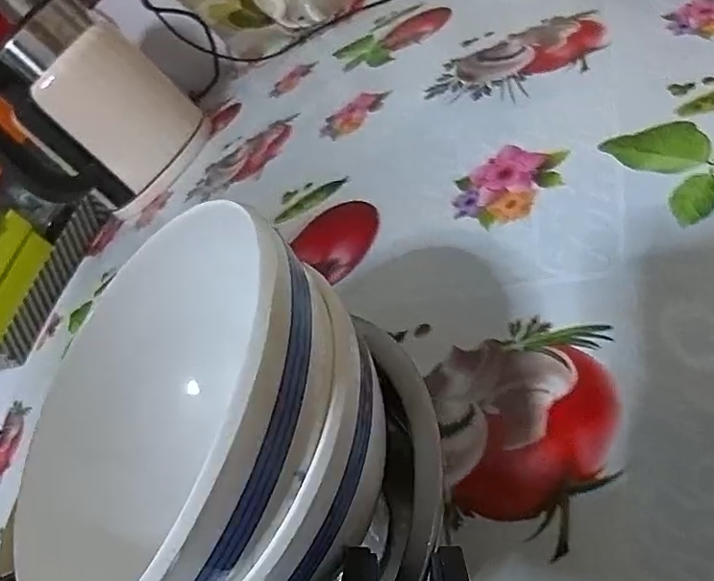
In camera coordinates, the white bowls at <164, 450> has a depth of 165 mm.
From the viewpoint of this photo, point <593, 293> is 203 mm away.
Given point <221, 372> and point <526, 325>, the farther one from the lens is point <526, 325>.
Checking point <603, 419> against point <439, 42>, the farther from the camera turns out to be point <439, 42>.
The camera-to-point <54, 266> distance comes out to 609 mm.
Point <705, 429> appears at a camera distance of 148 mm.
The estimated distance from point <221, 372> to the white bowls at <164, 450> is 32 mm.
